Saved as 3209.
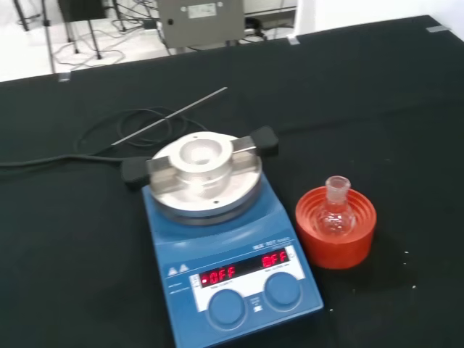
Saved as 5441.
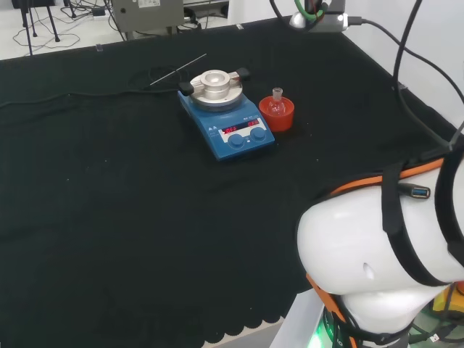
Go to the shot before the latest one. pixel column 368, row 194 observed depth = 25 inches
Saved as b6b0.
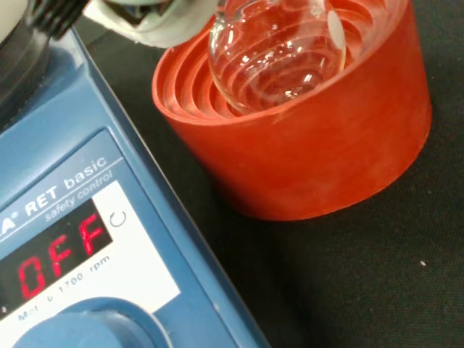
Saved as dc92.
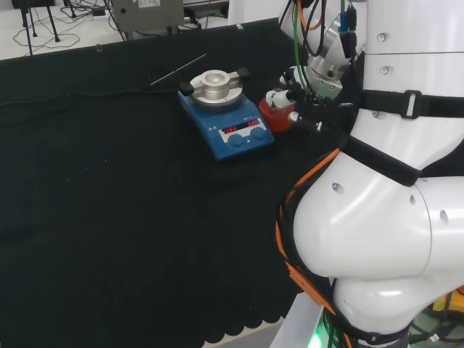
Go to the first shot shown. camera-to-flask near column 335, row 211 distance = 21 inches
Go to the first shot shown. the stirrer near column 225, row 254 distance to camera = 20 inches
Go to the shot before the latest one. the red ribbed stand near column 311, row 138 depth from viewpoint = 5 inches
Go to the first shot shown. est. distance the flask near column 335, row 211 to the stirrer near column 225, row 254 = 5 inches
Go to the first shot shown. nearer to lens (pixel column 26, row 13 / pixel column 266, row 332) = Pixel column 266, row 332
